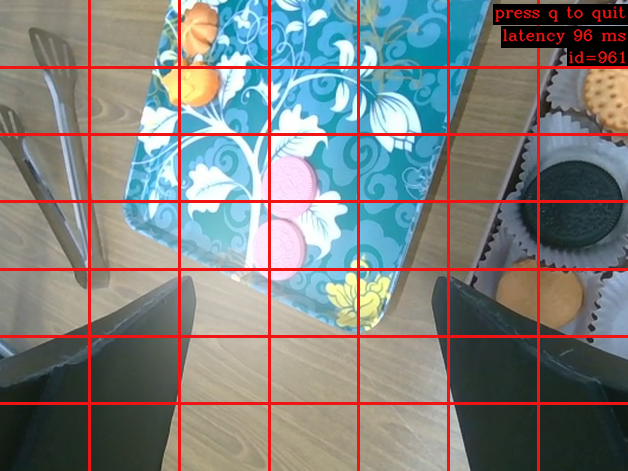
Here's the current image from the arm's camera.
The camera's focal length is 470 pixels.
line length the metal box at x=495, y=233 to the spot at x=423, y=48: 12.9 centimeters
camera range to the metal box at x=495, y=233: 25.8 centimeters
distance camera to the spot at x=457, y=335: 12.8 centimeters
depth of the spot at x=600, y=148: 24.0 centimeters
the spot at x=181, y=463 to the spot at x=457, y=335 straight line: 34.5 centimeters
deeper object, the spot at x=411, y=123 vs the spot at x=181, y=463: The spot at x=181, y=463
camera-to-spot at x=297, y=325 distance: 33.9 centimeters
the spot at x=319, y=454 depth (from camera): 32.3 centimeters
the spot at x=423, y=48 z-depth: 30.0 centimeters
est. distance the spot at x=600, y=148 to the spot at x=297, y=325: 21.8 centimeters
